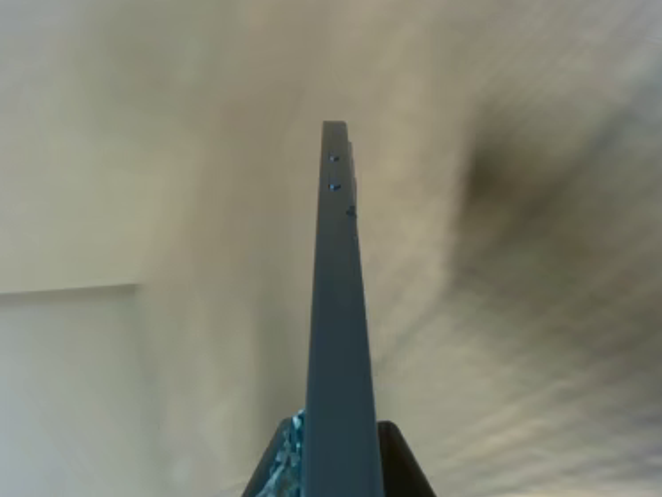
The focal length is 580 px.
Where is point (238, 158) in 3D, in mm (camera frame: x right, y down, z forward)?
(-74, -72, 467)

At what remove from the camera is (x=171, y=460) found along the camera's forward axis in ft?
2.70

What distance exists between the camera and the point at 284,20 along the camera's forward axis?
0.37 meters

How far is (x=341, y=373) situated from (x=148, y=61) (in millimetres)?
473

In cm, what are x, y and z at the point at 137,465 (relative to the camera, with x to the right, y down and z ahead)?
(-28.5, 32.2, 86.8)

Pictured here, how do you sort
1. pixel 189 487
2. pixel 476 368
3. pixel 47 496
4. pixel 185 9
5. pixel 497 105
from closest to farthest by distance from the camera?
pixel 497 105 → pixel 476 368 → pixel 185 9 → pixel 189 487 → pixel 47 496

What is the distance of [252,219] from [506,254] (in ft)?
0.88

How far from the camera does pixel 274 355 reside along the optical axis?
43.2 cm

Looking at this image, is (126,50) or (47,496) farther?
(47,496)

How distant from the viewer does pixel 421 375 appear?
10.63 inches

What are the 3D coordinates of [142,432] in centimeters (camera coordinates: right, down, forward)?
(-28.3, 27.7, 88.3)

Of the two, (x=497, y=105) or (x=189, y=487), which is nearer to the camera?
(x=497, y=105)

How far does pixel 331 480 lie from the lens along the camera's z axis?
0.222ft

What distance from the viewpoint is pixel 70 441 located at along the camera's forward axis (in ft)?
2.77

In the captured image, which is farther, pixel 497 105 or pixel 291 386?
pixel 291 386

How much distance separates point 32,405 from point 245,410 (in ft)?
1.62

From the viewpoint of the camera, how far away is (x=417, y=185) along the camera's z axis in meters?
0.26

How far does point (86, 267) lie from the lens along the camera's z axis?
84.0 cm

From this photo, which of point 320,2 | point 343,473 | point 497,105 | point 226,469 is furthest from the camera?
point 226,469

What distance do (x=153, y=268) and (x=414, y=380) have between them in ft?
1.99

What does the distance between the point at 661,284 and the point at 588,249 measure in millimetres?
26

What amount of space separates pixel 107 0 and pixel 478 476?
40.4 centimetres

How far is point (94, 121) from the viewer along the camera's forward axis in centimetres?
54.9
